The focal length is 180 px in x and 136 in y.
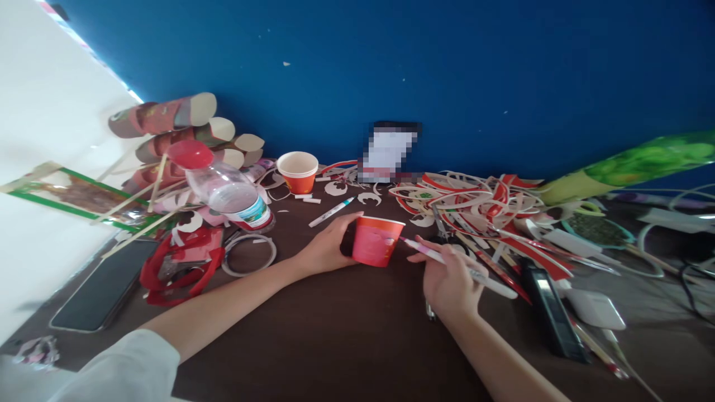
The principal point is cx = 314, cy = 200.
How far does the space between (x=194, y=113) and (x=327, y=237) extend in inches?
11.84

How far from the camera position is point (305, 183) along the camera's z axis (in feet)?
1.175

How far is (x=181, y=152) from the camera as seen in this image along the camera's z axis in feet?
0.487

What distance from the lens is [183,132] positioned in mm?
320

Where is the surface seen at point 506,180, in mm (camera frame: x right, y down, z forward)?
(354, -50, 329)

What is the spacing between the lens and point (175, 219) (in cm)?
34.7

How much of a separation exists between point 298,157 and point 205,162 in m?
0.193

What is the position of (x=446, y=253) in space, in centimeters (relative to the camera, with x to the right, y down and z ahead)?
(15.6, 8.4, 21.1)

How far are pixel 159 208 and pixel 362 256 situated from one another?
369 millimetres

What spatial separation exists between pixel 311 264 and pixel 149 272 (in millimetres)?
246

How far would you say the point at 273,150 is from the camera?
1.310ft

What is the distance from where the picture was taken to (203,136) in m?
0.276

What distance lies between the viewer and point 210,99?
10.79 inches

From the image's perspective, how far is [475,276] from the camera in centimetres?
20.0

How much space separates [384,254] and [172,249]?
0.342m

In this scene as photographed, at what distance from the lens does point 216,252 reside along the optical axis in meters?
0.262

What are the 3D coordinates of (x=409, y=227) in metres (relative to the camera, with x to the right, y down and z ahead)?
(0.178, 0.068, 0.335)
